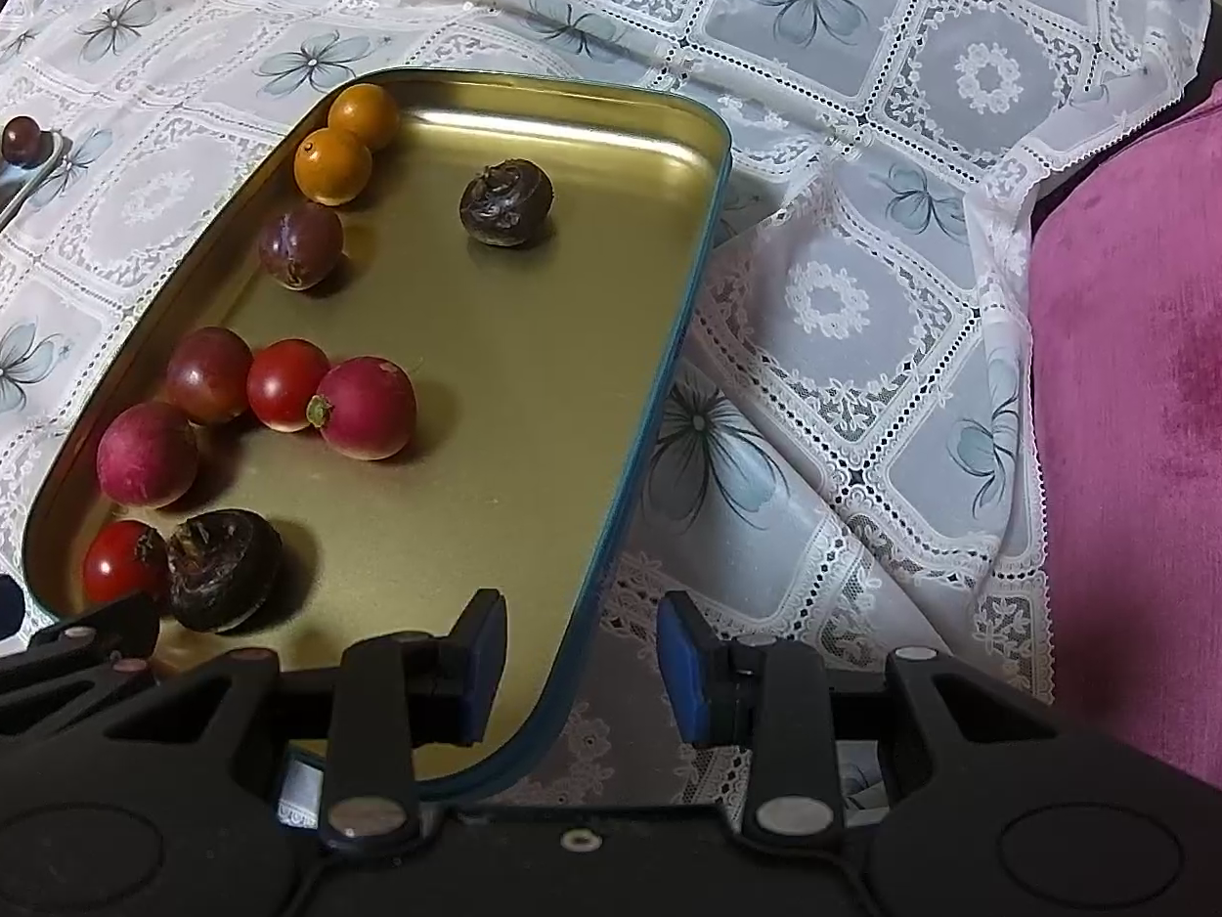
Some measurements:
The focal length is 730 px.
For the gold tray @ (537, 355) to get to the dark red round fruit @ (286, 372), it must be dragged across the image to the left.
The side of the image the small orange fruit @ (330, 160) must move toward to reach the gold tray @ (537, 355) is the right.
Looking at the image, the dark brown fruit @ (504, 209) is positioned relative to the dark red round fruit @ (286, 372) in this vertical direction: up.
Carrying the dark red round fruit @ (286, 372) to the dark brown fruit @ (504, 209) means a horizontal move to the right in the frame.
